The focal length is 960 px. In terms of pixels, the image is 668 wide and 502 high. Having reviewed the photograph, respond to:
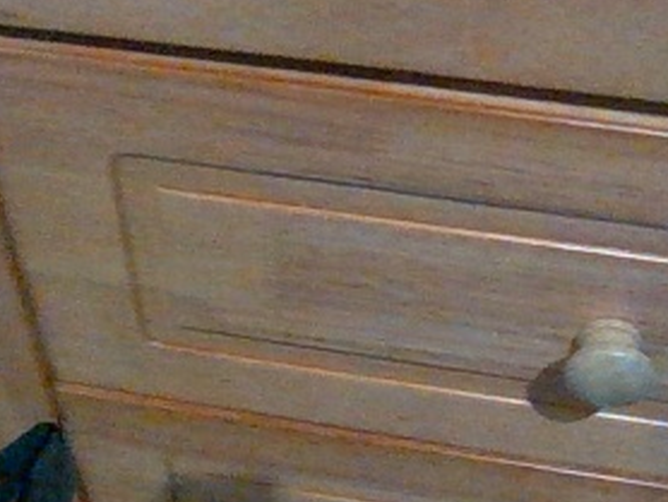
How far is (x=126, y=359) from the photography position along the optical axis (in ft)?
1.070

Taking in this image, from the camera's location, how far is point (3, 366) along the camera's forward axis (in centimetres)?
33.1

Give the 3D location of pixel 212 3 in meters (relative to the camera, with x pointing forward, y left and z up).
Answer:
(0.221, 0.028, 0.056)

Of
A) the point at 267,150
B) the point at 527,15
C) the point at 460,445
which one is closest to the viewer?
the point at 527,15

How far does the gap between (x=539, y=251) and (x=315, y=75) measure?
7.7 centimetres

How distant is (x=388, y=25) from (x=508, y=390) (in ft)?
0.435

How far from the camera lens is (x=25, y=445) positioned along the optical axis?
0.095m

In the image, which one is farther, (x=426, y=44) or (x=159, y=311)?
(x=159, y=311)

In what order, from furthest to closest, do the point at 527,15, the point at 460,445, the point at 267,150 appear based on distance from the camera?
the point at 460,445, the point at 267,150, the point at 527,15

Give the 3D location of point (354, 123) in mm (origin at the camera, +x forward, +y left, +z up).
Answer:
(238, -5, 31)

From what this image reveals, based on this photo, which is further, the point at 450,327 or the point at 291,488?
the point at 291,488

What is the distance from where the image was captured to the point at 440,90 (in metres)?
0.229

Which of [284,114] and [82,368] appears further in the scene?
[82,368]

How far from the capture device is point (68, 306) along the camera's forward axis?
31.3 centimetres

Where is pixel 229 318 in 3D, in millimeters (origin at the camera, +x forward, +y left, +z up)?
(301, 32, -21)

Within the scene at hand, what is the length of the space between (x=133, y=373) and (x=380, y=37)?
0.167 m

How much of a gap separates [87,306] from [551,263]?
0.488 feet

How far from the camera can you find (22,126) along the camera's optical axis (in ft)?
0.865

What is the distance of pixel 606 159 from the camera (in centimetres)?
23.1

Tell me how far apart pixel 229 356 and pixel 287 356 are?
0.066 feet

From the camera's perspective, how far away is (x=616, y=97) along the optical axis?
22.3cm

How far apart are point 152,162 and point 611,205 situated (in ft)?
0.404

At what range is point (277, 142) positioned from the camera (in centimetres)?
24.9
